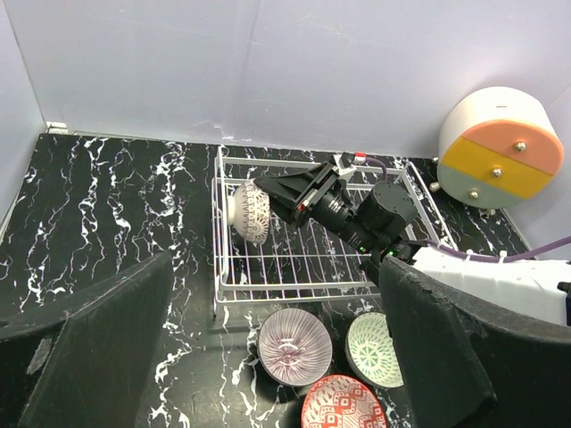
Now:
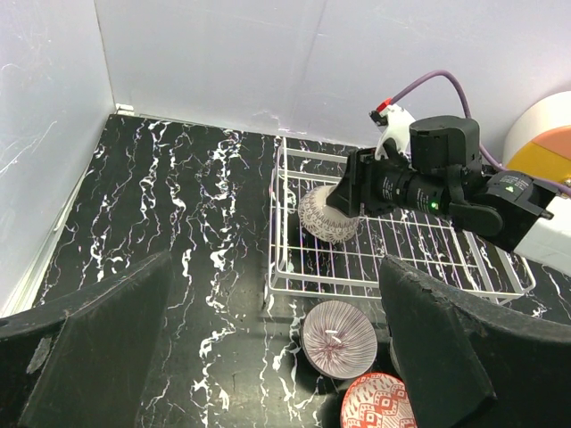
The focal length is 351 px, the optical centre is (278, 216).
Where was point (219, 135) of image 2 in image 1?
[161, 148]
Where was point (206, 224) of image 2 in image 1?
[153, 242]
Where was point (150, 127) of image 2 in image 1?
[86, 144]
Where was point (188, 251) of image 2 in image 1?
hidden
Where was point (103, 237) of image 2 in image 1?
[41, 268]
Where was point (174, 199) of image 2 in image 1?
[117, 219]
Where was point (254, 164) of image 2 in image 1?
[200, 176]
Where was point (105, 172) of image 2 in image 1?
[39, 197]
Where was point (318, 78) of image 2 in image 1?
[258, 86]
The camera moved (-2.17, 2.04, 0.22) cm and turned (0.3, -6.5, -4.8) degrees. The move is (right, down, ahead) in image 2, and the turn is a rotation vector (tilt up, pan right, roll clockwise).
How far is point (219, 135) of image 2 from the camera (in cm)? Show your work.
Match in image 1: (161, 148)
Lens distortion: small
Corrected for the turn = (161, 148) rotated by (-0.3, 6.5, 4.8) degrees = (210, 144)
Disparity in x = 210 - 219 = -9 px, too small to triangulate
Depth by eye ≈ 78.8 cm
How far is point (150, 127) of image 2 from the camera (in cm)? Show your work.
Match in image 1: (86, 144)
Lens distortion: small
Corrected for the turn = (86, 144) rotated by (-0.3, 6.5, 4.8) degrees = (141, 136)
Disparity in x = 141 - 150 = -9 px, too small to triangulate
Depth by eye ≈ 75.8 cm
